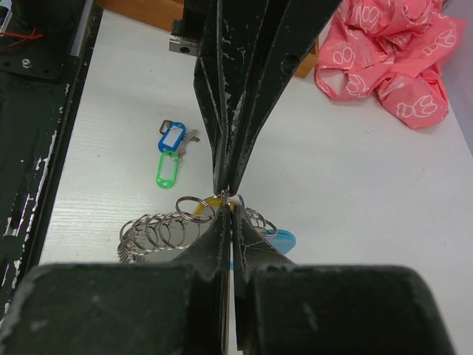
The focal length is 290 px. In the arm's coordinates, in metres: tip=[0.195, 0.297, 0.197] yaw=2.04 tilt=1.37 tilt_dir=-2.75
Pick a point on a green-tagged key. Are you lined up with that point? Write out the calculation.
Green-tagged key: pixel (168, 166)
Where the gripper would land, going straight down: (177, 268)
Gap right in the picture ≈ -0.022 m
Gap up in the picture ≈ 0.118 m
Picture right, in the arm's axes = (cos(yaw), sin(yaw)) = (cos(2.04), sin(2.04)) = (-0.452, 0.892)
Picture up, in the arm's axes = (-sin(yaw), cos(yaw)) = (-0.892, -0.452)
Move = gap right × picture right + gap up × picture up = -0.022 × (-0.452, 0.892) + 0.118 × (-0.892, -0.452) = (-0.095, -0.073) m
Target = tip + move = (0.195, 0.297) + (-0.095, -0.073) = (0.100, 0.224) m
Distance to move = √((-0.095)² + (-0.073)²) = 0.120 m
Lined up (within 0.02 m)? 0.120 ≥ 0.02, so no
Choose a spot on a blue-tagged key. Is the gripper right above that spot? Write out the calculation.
Blue-tagged key: pixel (173, 136)
Where the gripper would land, going straight down: (177, 268)
Gap right in the picture ≈ -0.021 m
Gap up in the picture ≈ 0.158 m
Picture right, in the arm's axes = (cos(yaw), sin(yaw)) = (cos(2.04), sin(2.04)) = (-0.452, 0.892)
Picture up, in the arm's axes = (-sin(yaw), cos(yaw)) = (-0.892, -0.452)
Move = gap right × picture right + gap up × picture up = -0.021 × (-0.452, 0.892) + 0.158 × (-0.892, -0.452) = (-0.131, -0.090) m
Target = tip + move = (0.195, 0.297) + (-0.131, -0.090) = (0.064, 0.207) m
Distance to move = √((-0.131)² + (-0.090)²) = 0.159 m
Lined up (within 0.02 m)? 0.159 ≥ 0.02, so no
